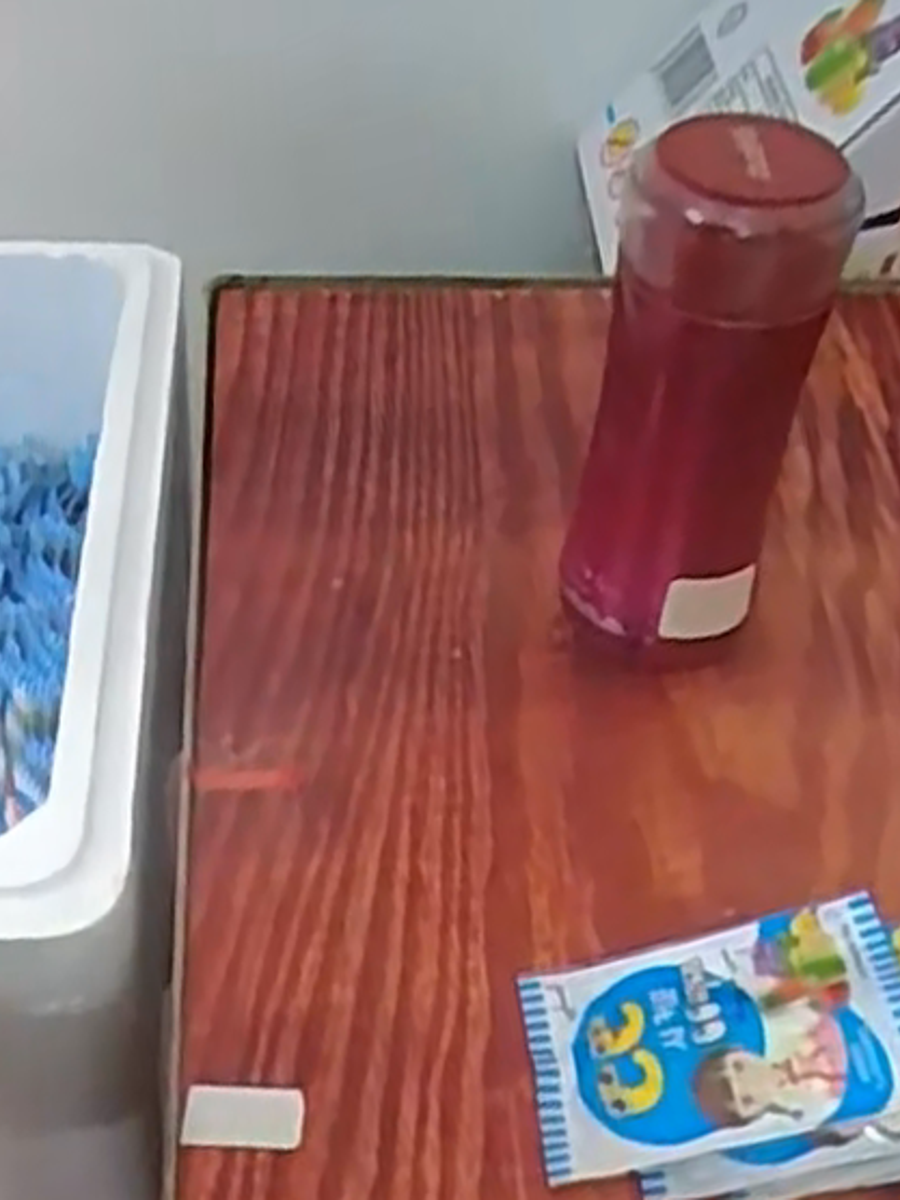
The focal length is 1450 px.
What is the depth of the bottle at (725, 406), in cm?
48.0
